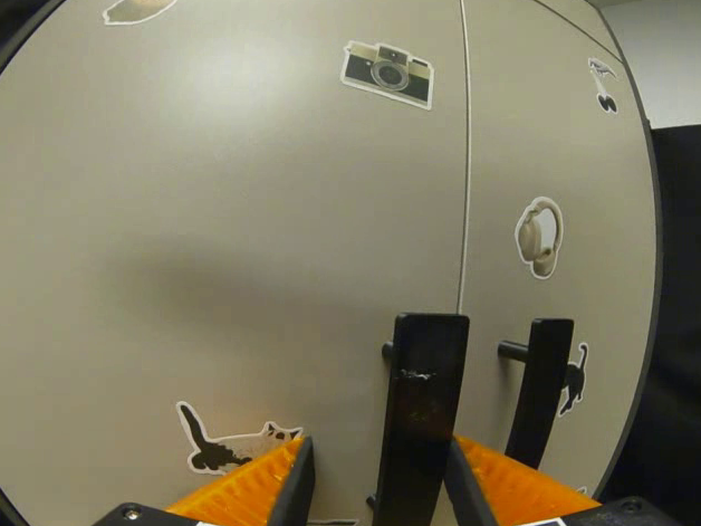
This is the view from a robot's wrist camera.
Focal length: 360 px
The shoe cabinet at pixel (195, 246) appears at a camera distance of 12.2 centimeters.
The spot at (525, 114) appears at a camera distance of 18.8 centimeters.
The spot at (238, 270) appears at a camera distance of 12.8 centimeters.
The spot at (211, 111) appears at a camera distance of 12.3 centimeters.
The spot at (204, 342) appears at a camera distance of 12.2 centimeters.
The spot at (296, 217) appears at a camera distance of 13.7 centimeters.
